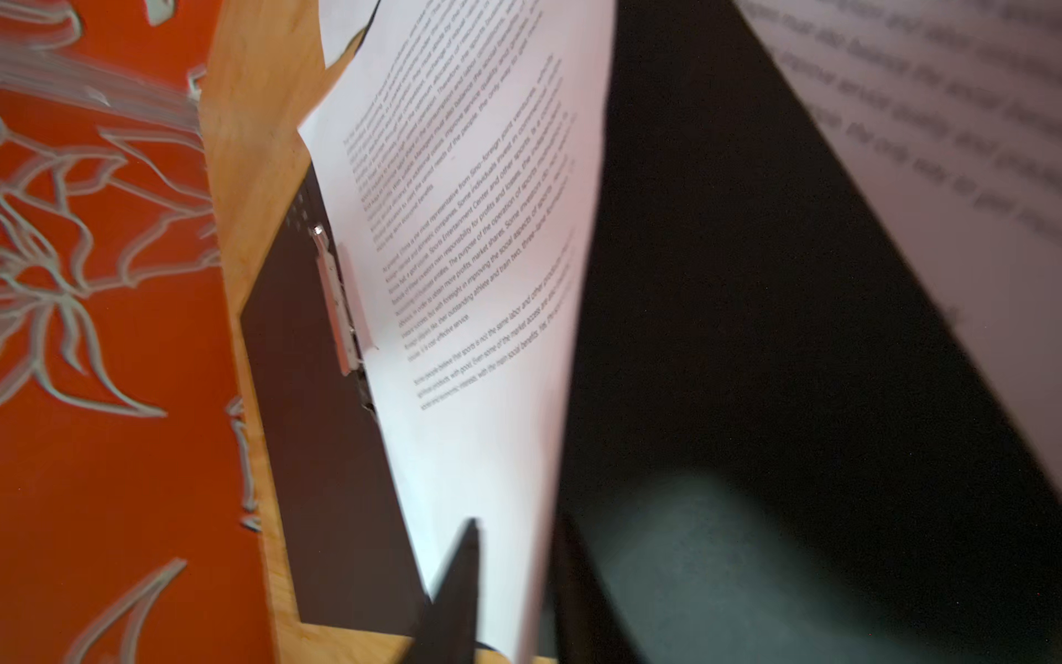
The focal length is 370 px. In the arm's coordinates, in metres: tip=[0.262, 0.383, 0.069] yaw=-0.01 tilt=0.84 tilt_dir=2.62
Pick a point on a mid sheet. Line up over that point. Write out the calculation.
Mid sheet: pixel (455, 132)
Spot straight below the gripper: (614, 466)
Offset right in the image ≈ -0.084 m
Offset up in the image ≈ 0.125 m
Image right, in the arm's axes = (cos(yaw), sin(yaw)) = (cos(-0.01), sin(-0.01)) = (1.000, -0.010)
Image up, in the arm's axes = (-sin(yaw), cos(yaw)) = (0.010, 1.000)
Move = offset right * image right + offset up * image up = -0.084 * (1.000, -0.010) + 0.125 * (0.010, 1.000) = (-0.083, 0.126) m
New position = tip + move = (0.262, 0.383) + (-0.083, 0.126) = (0.179, 0.509) m
Length of the move = sqrt((-0.083)^2 + 0.126^2) = 0.151 m
Lined up before moving (within 0.02 m)? 0.151 >= 0.02, so no
